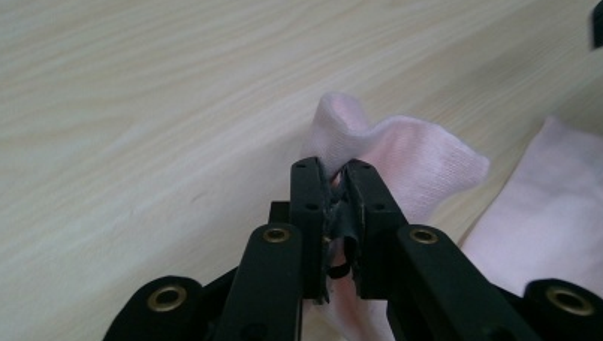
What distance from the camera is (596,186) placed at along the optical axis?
19.4 centimetres

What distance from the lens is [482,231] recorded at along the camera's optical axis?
6.86 inches

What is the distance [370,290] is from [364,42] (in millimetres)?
190

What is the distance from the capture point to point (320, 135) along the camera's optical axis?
11.6 cm

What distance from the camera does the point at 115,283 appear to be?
0.464ft

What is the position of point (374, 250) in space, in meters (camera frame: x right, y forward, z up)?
(0.018, 0.079, -0.020)

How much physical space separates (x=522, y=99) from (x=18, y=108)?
307mm

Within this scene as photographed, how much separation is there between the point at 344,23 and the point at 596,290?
0.218 meters

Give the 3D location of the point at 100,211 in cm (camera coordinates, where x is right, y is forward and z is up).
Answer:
(-9.5, 15.4, -2.0)

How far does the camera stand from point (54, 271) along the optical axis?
5.53 inches

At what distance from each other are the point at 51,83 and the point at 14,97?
0.062ft

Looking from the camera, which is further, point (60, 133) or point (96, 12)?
point (96, 12)

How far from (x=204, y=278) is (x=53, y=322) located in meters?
0.061

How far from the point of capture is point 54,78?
0.181 m

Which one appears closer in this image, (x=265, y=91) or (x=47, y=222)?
(x=47, y=222)

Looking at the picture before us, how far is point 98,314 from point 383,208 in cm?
13.0

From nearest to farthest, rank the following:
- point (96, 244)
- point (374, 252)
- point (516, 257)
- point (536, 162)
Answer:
point (374, 252), point (96, 244), point (516, 257), point (536, 162)

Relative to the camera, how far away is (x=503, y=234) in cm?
17.5

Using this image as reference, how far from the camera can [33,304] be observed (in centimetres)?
13.4

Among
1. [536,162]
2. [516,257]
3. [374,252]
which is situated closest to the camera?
[374,252]

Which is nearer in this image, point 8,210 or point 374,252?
point 374,252

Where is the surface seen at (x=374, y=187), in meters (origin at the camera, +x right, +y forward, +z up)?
(0.020, 0.089, -0.005)

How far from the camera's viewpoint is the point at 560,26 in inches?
10.51
